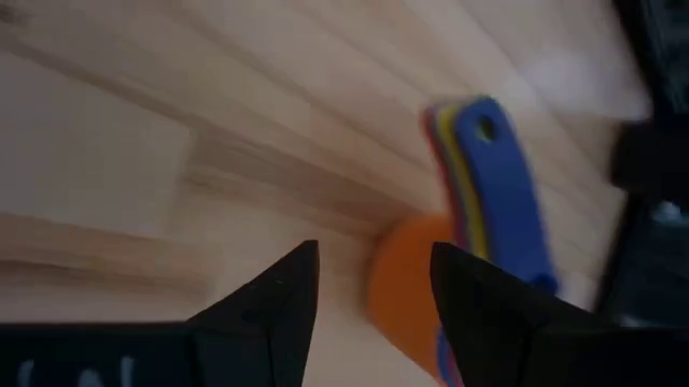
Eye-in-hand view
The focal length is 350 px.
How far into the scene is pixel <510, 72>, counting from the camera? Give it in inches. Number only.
9.5
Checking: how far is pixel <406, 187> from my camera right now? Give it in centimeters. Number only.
19.7
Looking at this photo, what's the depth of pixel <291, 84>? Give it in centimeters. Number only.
14.3
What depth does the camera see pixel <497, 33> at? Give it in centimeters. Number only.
22.3
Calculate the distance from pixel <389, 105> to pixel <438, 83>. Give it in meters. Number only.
0.040
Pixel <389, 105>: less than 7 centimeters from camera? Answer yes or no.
no
